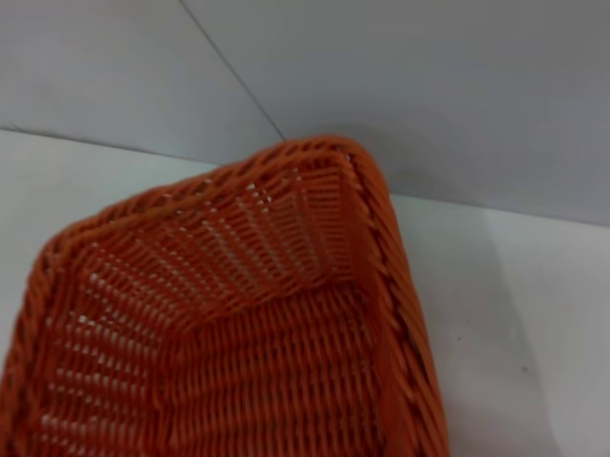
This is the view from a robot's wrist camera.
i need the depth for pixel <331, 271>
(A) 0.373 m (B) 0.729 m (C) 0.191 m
A
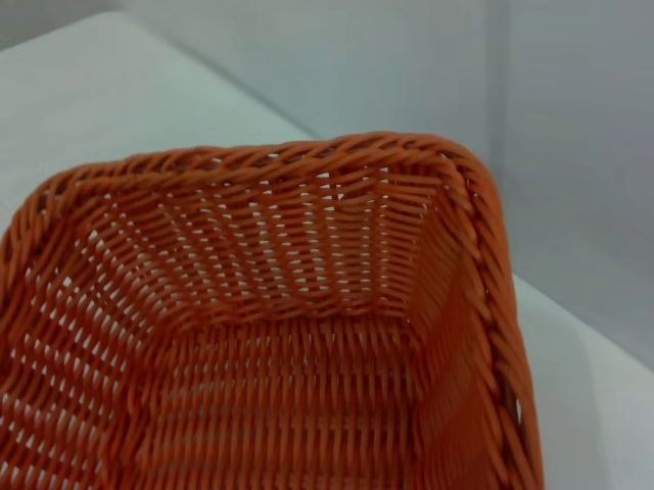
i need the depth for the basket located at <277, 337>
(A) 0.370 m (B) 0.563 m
A
